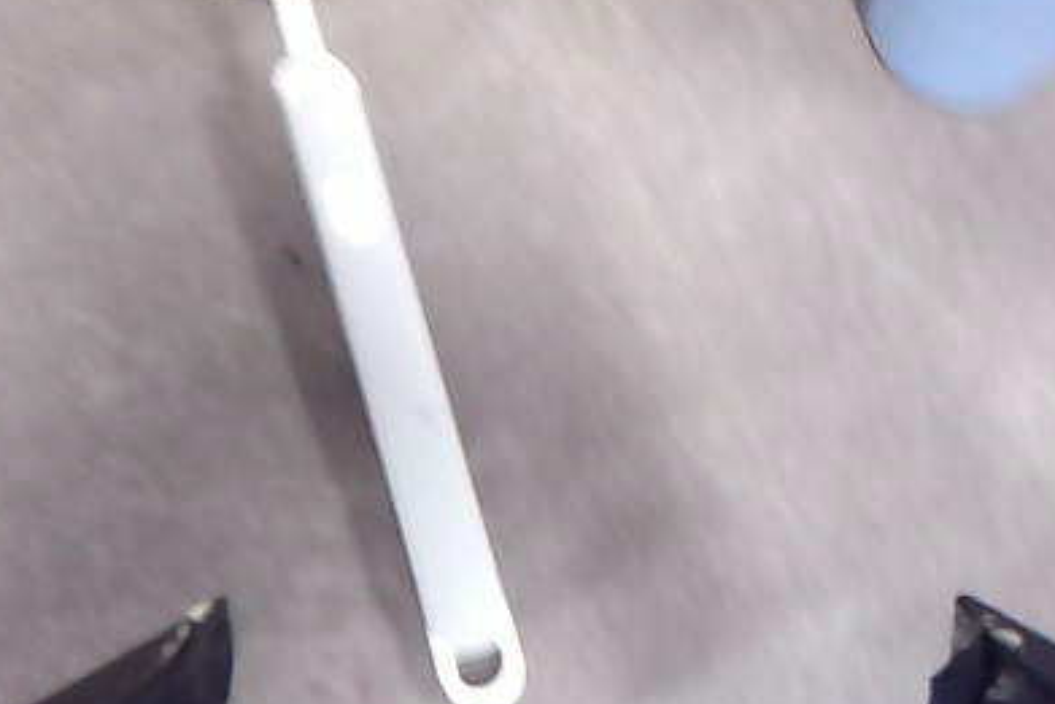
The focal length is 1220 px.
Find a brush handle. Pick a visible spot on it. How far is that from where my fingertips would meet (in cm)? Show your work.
Where the fingertips would meet: at (588, 642), depth ≈ 13.3 cm
Brush handle: at (470, 629), depth ≈ 28.1 cm
Ahead = object depth − fingertip depth = 28.1 − 13.3 = 14.8 cm
Right of the fingertips ≈ -2.7 cm
Down from the fingertips ≈ 2.7 cm
Total distance = √(ahead² + right² + down²) = √(14.8² + (-2.7)² + 2.7²) = 15.3 cm
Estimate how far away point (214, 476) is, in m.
0.29
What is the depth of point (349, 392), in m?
0.30
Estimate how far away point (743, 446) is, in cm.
31.4
